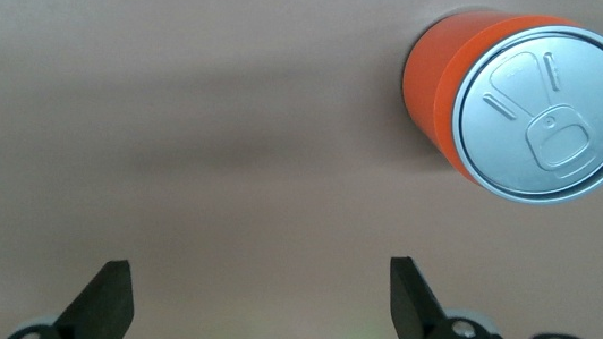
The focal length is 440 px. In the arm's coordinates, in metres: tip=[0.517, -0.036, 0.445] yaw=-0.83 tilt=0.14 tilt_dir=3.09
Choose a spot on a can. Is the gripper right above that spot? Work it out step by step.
Can: at (528, 100)
Spot straight below the gripper: (311, 79)
Gap right in the image ≈ 0.200 m
Gap up in the image ≈ 0.012 m (as if seen from straight overhead; perspective puts the point's pixel below the landing spot)
Image right, in the arm's axes = (cos(yaw), sin(yaw)) = (cos(-0.83), sin(-0.83)) = (0.675, -0.738)
Image up, in the arm's axes = (-sin(yaw), cos(yaw)) = (0.738, 0.675)
Move = gap right × image right + gap up × image up = 0.200 × (0.675, -0.738) + 0.012 × (0.738, 0.675) = (0.144, -0.140) m
Target = tip + move = (0.517, -0.036) + (0.144, -0.140) = (0.661, -0.176) m
Distance to move = √(0.144² + (-0.140)²) = 0.201 m
Lined up (within 0.02 m)? 0.201 ≥ 0.02, so no
